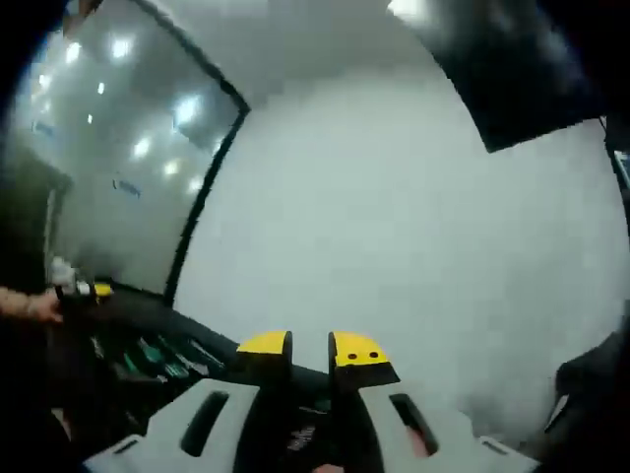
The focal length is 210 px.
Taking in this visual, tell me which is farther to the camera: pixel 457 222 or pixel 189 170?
pixel 189 170

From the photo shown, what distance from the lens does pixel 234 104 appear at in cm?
130.3

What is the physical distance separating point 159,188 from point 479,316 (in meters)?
1.52

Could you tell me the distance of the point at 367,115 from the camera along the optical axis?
929mm

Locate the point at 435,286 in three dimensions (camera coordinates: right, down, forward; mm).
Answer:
(396, 162, 576)

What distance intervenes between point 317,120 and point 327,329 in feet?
3.39

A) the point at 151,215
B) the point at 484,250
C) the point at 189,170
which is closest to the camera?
the point at 484,250

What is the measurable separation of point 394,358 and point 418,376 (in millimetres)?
116

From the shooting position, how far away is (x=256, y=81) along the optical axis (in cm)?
118.7

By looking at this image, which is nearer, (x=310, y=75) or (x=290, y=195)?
(x=290, y=195)

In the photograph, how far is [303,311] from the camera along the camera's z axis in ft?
2.30

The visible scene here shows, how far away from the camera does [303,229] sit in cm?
81.6

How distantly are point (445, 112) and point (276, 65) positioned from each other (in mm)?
1121

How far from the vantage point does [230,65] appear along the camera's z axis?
1.03m

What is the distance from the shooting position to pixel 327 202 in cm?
82.3

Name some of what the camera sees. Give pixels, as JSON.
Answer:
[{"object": "open toolbox", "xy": [148, 357]}, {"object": "dark screen", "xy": [512, 79]}]

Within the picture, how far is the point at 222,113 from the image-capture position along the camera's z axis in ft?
4.00

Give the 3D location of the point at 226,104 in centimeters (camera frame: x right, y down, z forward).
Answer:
(-64.2, -97.7, 123.3)
